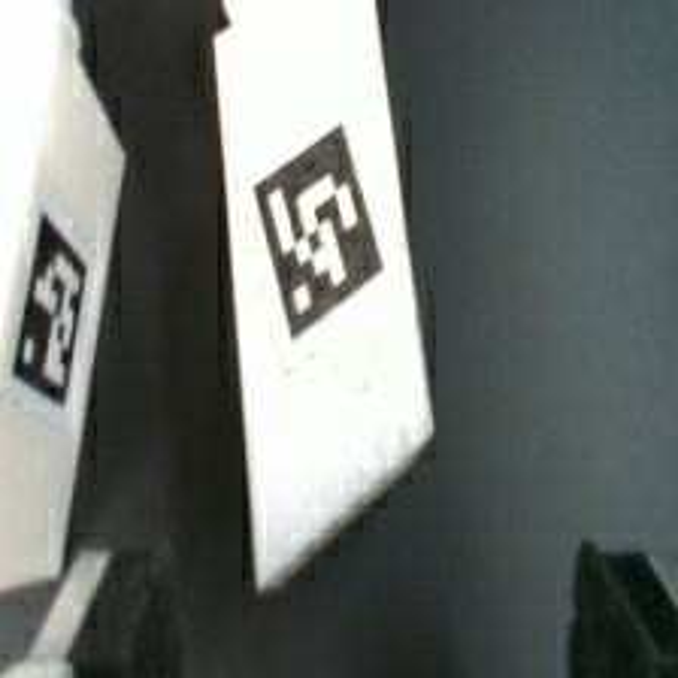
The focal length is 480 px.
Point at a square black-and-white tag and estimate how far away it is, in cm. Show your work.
Position in the image: (322, 237)
Edges: (271, 244), (368, 219)
Size in the image = √((368 − 271)² + (244 − 219)²) = 100 px
Real size ≈ 1.9 cm
Distance = focal length × real size ÷ size in the image = 480 × 1.9 ÷ 100 = 9.1 cm
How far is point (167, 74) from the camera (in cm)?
13.8
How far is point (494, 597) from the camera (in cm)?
11.8
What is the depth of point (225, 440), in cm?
12.2
